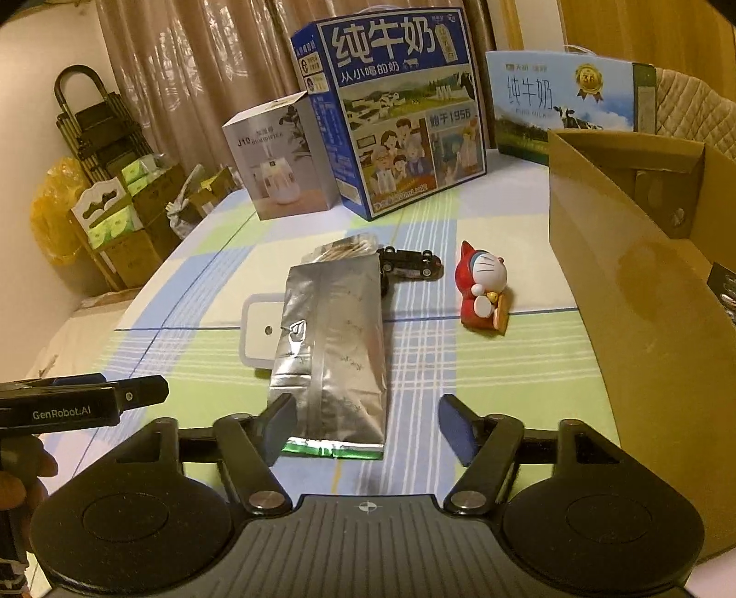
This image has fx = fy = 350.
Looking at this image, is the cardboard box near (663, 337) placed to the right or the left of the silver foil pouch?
Right.
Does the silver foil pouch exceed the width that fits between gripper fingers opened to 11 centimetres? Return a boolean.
False
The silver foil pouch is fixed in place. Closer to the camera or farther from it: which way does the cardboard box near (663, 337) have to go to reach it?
Farther.
